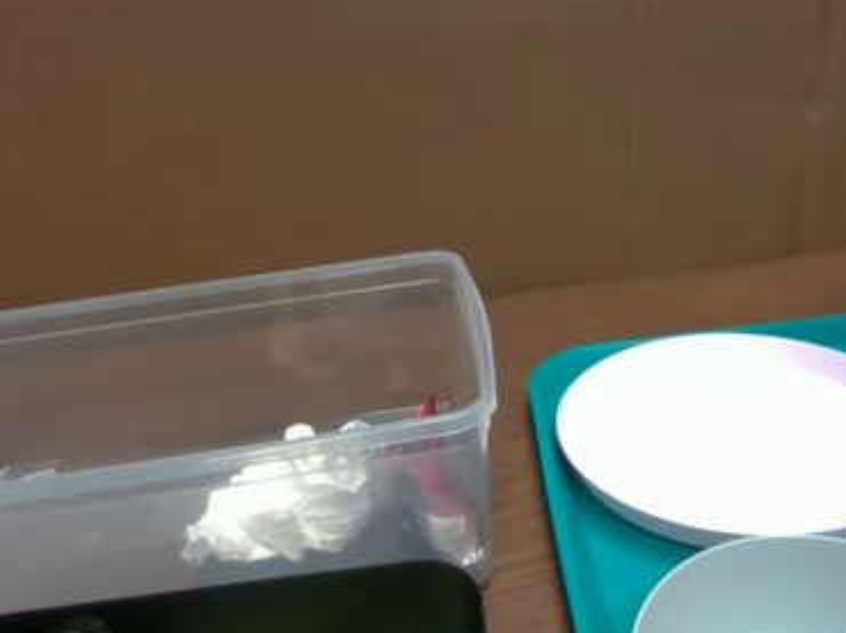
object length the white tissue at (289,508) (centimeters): 6.1
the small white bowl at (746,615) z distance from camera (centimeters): 27.1
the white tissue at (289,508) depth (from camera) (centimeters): 28.3
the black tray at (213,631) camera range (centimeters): 28.7
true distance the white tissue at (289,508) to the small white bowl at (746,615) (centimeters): 17.5
